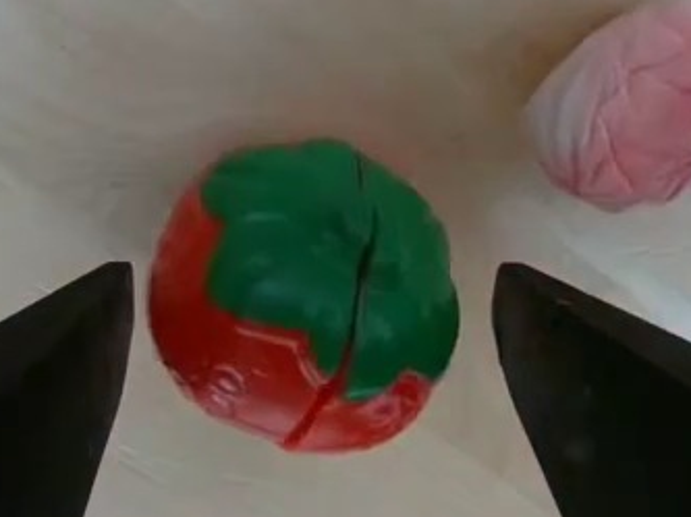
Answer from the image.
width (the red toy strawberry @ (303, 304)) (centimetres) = 4.0
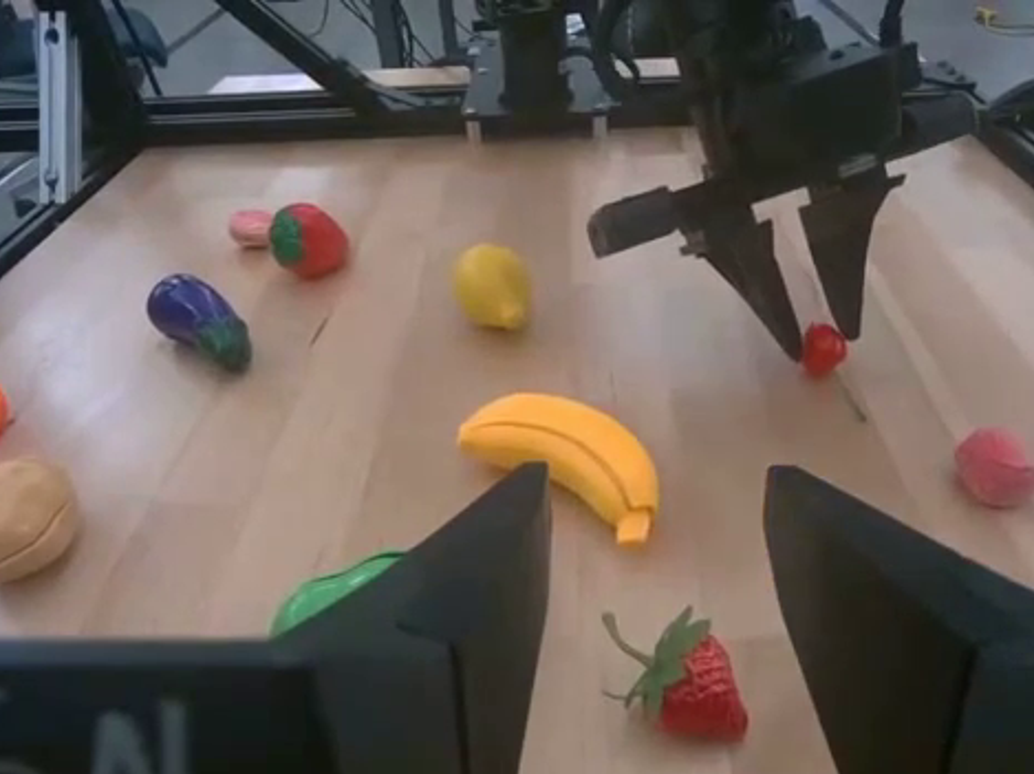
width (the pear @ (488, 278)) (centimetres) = 4.1
